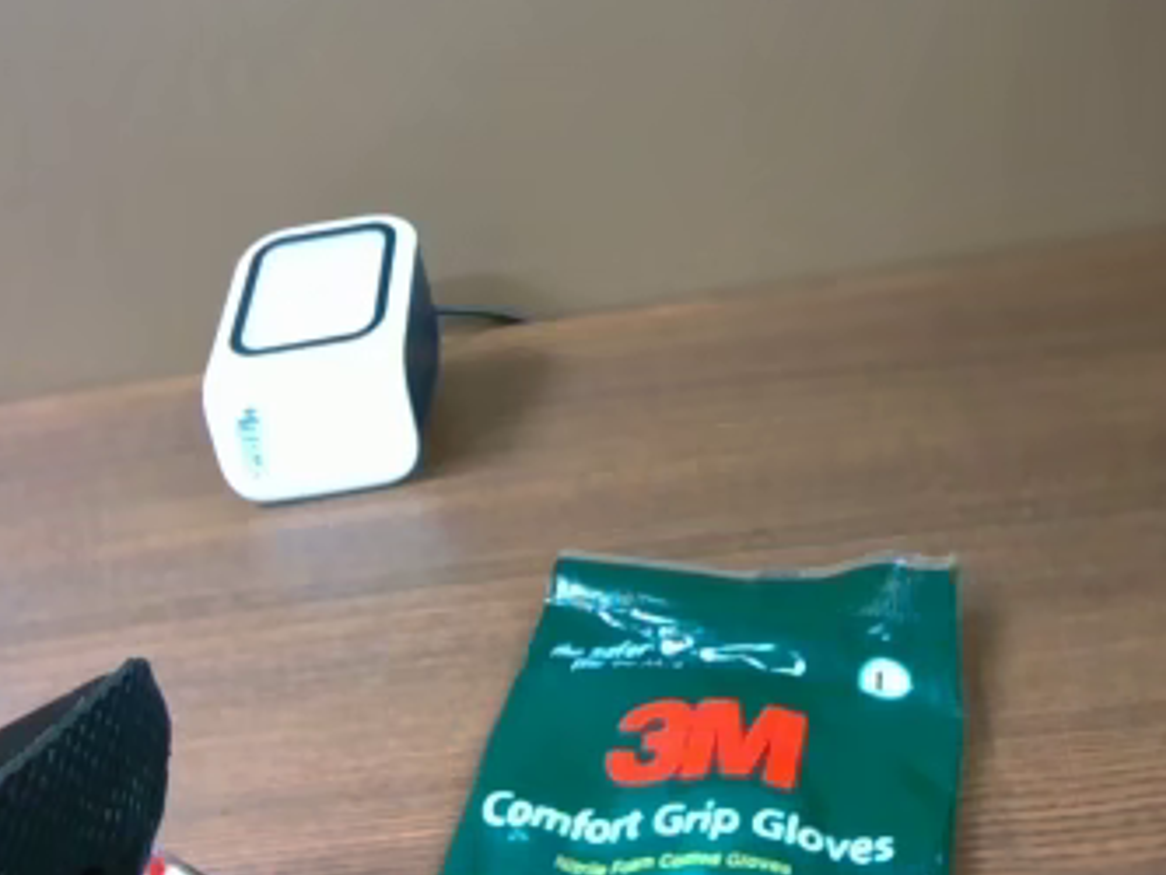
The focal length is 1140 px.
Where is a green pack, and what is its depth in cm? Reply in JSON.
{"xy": [712, 803], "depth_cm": 29.6}
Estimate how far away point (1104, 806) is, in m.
0.301
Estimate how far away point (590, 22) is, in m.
0.575
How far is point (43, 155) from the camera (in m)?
0.596
